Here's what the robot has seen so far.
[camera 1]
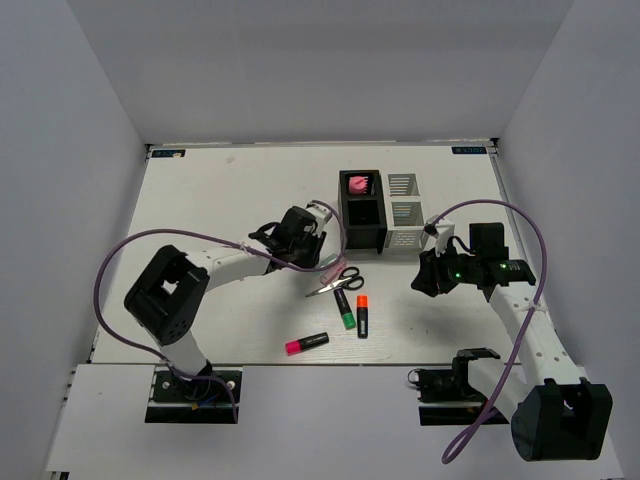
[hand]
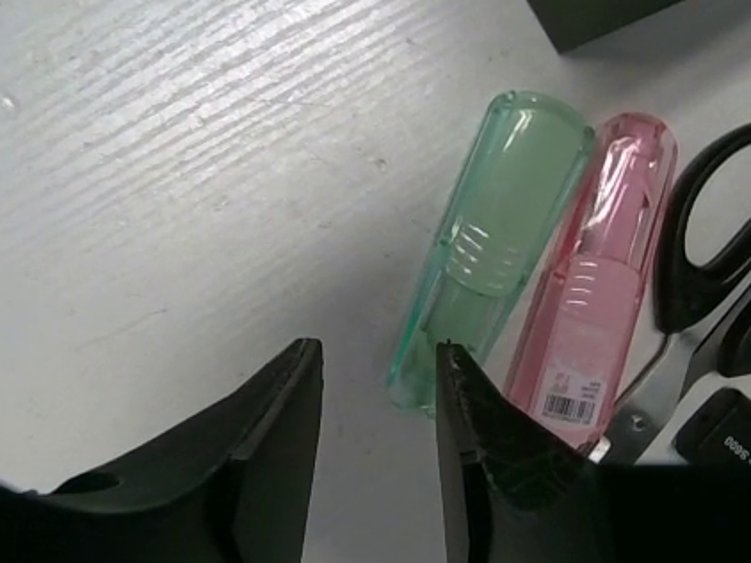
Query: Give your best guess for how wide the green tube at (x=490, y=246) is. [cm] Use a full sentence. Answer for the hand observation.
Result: Edge to edge, the green tube at (x=490, y=246) spans 2.6 cm.
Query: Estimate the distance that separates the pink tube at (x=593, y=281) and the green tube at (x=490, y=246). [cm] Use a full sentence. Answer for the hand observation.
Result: The pink tube at (x=593, y=281) and the green tube at (x=490, y=246) are 2.8 cm apart.
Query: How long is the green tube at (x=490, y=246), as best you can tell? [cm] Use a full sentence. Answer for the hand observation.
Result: Judging from the image, the green tube at (x=490, y=246) is about 8.7 cm long.
